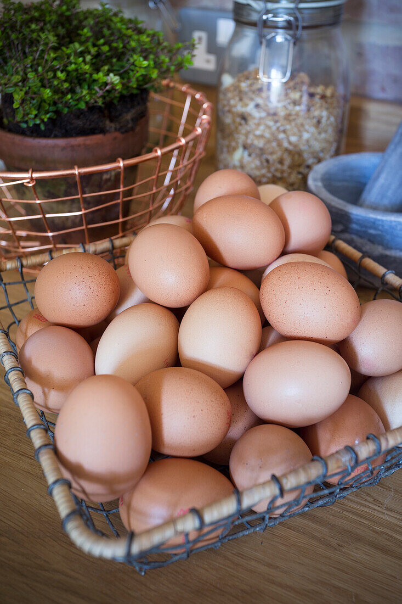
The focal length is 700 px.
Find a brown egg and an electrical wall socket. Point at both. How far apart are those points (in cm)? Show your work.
Brown egg: pixel (102, 438), depth ≈ 32.8 cm
Electrical wall socket: pixel (205, 40), depth ≈ 77.5 cm
Gap across the image ≈ 35.9 cm
Depth gap = 77.5 - 32.8 = 44.7 cm
Distance = sqrt(gap across the image^2 + depth gap^2) = sqrt(35.9^2 + 44.7^2) = 57.3 cm
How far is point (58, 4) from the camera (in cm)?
50.4
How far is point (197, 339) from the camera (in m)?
0.373
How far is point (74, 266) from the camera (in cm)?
38.9
